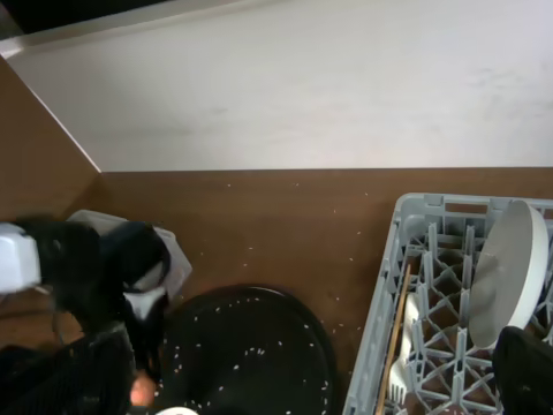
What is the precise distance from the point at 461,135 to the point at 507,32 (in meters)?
0.194

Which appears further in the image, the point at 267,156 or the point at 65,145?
the point at 65,145

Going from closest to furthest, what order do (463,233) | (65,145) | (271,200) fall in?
1. (463,233)
2. (271,200)
3. (65,145)

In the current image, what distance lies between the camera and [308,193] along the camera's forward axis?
2.687 feet

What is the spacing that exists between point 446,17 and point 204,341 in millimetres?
645

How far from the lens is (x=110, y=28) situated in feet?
2.597

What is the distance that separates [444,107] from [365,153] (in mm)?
188

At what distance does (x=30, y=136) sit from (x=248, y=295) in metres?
0.760

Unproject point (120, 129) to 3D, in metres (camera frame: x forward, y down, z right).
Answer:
(1.011, -0.204, -0.405)

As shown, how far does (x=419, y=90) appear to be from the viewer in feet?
2.127

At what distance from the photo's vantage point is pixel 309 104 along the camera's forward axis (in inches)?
29.55

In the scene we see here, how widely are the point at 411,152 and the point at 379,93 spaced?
14.7 cm

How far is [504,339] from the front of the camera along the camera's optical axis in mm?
87

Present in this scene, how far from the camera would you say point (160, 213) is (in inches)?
36.83

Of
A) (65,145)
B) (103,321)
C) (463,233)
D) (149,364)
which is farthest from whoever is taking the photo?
(65,145)

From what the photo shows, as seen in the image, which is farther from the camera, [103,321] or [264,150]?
[264,150]

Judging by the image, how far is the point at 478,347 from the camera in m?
0.445

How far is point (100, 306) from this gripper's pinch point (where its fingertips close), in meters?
0.410

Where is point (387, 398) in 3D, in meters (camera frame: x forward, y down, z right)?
(0.472, 0.247, 0.144)

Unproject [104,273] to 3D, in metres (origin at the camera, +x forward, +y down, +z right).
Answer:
(0.436, 0.074, -0.192)

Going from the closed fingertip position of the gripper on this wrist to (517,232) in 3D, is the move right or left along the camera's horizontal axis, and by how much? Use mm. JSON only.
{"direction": "right", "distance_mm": 267}

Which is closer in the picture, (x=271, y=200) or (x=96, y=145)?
(x=271, y=200)

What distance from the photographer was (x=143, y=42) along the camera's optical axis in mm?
786

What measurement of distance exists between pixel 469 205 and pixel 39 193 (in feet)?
3.422

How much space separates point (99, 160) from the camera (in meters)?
1.144

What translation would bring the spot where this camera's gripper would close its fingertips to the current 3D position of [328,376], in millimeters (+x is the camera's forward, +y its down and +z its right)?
(427, 203, 67)

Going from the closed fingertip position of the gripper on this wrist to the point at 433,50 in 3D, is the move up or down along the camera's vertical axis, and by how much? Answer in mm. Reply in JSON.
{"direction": "up", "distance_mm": 293}
